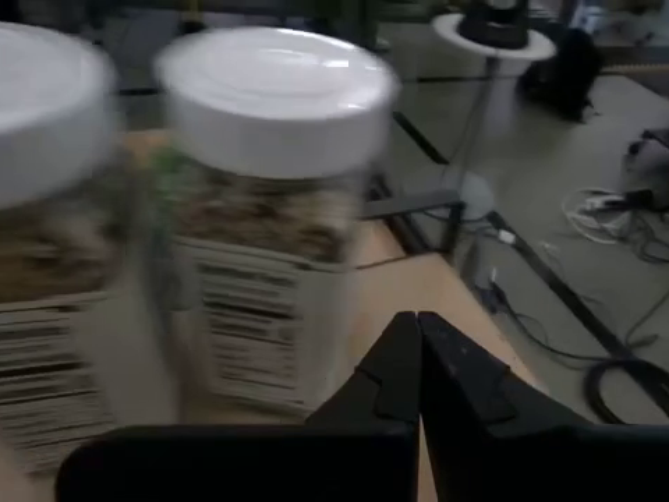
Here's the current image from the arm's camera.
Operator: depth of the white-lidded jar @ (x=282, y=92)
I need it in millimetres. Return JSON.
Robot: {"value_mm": 88}
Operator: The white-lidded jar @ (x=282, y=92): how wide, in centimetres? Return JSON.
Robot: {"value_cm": 4.0}
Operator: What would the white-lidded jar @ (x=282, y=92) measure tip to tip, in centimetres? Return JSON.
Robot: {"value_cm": 10.1}
